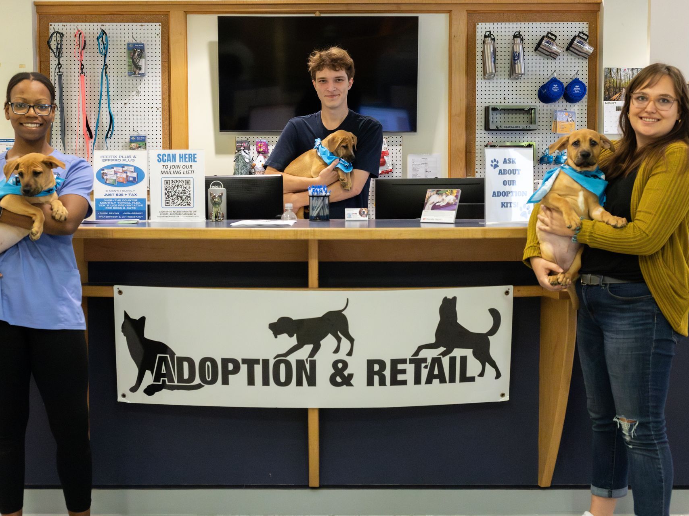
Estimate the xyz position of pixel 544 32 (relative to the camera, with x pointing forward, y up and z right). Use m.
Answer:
(4.52, 1.75, 1.55)

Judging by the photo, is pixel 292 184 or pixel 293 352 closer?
pixel 293 352

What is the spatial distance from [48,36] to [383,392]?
160 inches

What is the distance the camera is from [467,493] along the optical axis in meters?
2.15

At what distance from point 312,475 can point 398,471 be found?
12.5 inches

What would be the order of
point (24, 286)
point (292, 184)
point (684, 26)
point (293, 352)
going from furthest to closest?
point (684, 26), point (292, 184), point (293, 352), point (24, 286)

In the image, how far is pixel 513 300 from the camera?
6.84ft

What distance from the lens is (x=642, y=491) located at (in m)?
1.59

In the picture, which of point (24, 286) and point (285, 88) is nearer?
point (24, 286)

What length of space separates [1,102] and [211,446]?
349 centimetres

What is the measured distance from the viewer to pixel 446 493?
2154mm

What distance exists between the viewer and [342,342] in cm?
197

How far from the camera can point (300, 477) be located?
213 centimetres

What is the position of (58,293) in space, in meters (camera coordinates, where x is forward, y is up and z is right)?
(1.64, -0.10, -0.82)

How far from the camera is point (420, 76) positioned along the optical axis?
4647mm

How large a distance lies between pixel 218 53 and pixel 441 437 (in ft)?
11.7

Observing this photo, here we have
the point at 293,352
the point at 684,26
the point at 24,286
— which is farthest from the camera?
the point at 684,26

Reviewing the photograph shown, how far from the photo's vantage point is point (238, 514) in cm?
213

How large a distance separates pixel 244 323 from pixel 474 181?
1.26 meters

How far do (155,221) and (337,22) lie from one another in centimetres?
295

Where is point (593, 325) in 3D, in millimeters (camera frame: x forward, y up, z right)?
(1680, -193, 713)

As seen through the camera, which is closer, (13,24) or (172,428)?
(172,428)

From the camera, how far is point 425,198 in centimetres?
253
